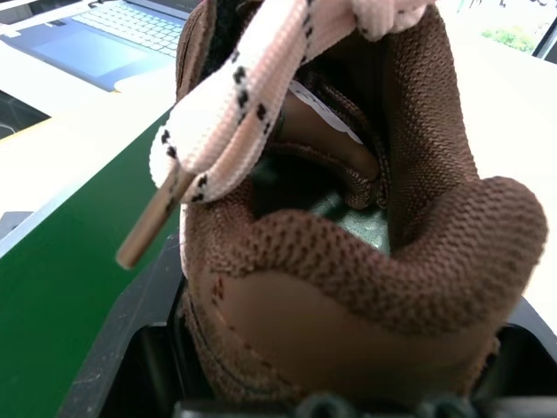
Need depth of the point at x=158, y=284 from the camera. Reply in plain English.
Around 2.7 inches.
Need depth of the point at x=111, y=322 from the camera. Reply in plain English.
2.5 inches.
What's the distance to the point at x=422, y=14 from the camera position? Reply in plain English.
That's 2.6 inches.
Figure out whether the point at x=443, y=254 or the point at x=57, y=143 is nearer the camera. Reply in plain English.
It looks like the point at x=443, y=254 is nearer.
